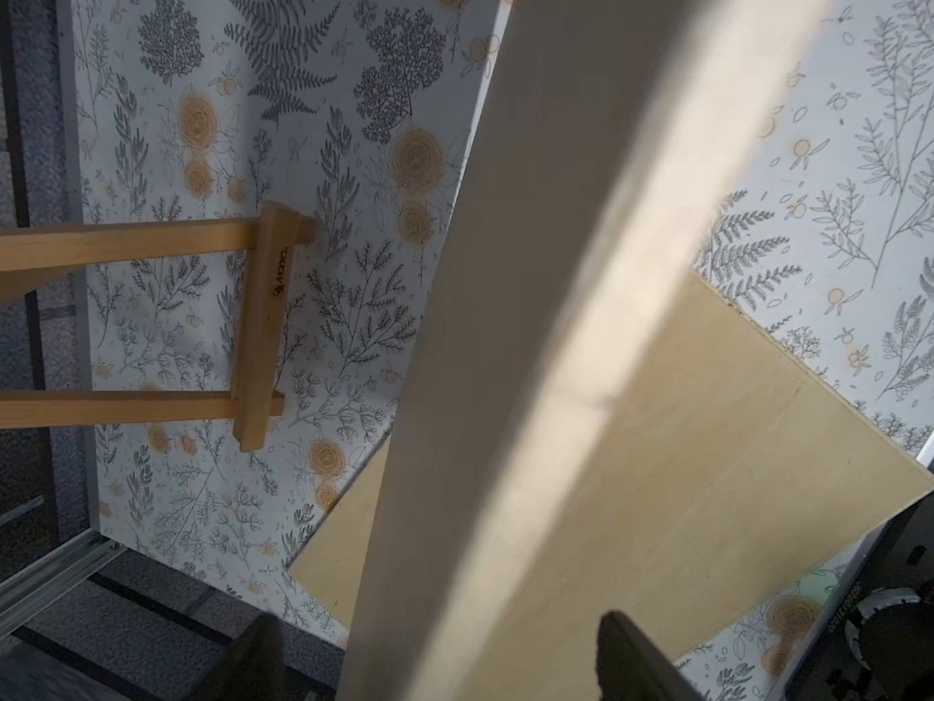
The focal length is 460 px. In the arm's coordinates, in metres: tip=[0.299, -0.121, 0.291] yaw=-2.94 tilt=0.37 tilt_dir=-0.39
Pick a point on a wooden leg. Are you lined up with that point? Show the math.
Wooden leg: pixel (267, 274)
Where the gripper would land: (435, 630)
Offset right in the image: about -0.196 m
Offset up in the image: about 0.050 m
Image right, in the arm's axes = (cos(yaw), sin(yaw)) = (cos(-2.94), sin(-2.94)) = (-0.980, -0.200)
Image up, in the arm's axes = (-sin(yaw), cos(yaw)) = (0.200, -0.980)
Move = offset right * image right + offset up * image up = -0.196 * (-0.980, -0.200) + 0.050 * (0.200, -0.980) = (0.202, -0.010) m
Target = tip + move = (0.299, -0.121) + (0.202, -0.010) = (0.501, -0.131) m
Length of the move = sqrt(0.202^2 + (-0.010)^2) = 0.202 m
Lined up (within 0.02 m)? 0.202 >= 0.02, so no
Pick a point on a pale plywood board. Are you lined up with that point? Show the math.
Pale plywood board: pixel (737, 478)
Where the gripper would land: (435, 630)
Offset right in the image: about 0.139 m
Offset up in the image: about -0.080 m (measured parallel to the ground, though from here the point appears above the landing spot)
Image right, in the arm's axes = (cos(yaw), sin(yaw)) = (cos(-2.94), sin(-2.94)) = (-0.980, -0.200)
Image up, in the arm's axes = (-sin(yaw), cos(yaw)) = (0.200, -0.980)
Move = offset right * image right + offset up * image up = 0.139 * (-0.980, -0.200) + (-0.080) * (0.200, -0.980) = (-0.152, 0.051) m
Target = tip + move = (0.299, -0.121) + (-0.152, 0.051) = (0.147, -0.070) m
Length of the move = sqrt((-0.152)^2 + 0.051^2) = 0.160 m
Lined up (within 0.02 m)? 0.160 >= 0.02, so no
